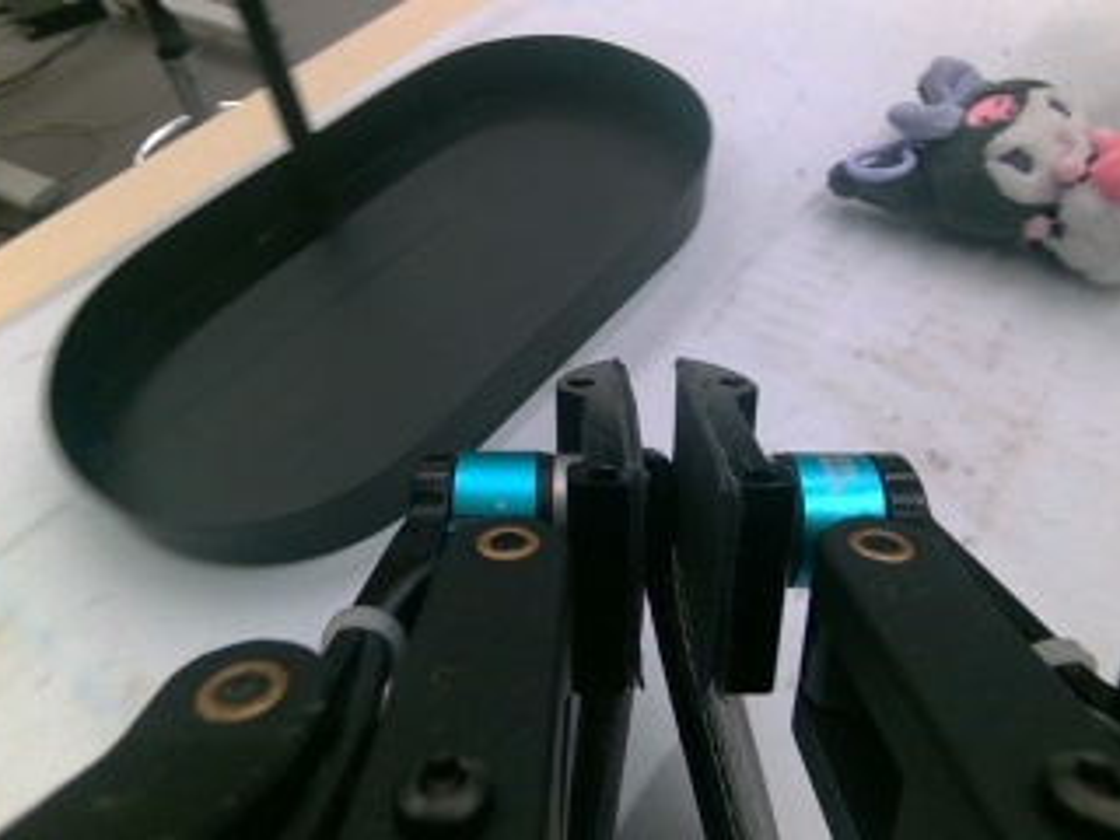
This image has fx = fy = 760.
Query: what length is the black tray located at column 309, row 344
Result: 29.6cm.
